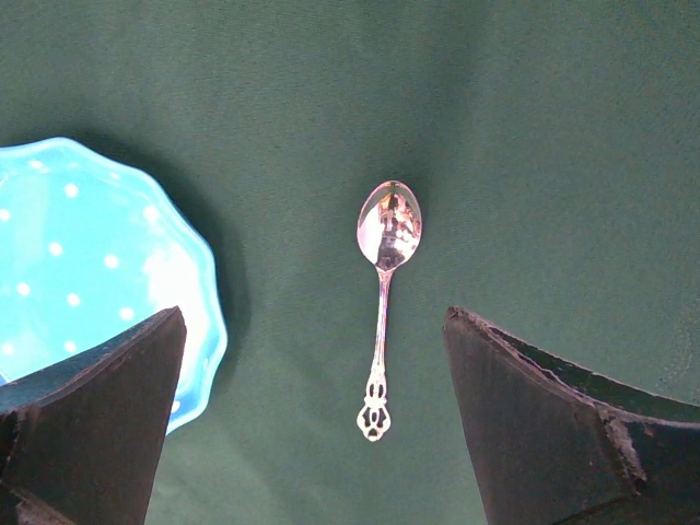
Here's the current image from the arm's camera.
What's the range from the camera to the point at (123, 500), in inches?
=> 3.9
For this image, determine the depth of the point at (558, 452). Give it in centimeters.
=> 8.2
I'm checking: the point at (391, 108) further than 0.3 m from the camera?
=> Nope
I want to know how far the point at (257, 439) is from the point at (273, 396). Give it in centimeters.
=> 3.4
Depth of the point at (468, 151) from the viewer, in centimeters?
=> 25.8
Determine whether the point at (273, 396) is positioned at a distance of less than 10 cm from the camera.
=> Nope
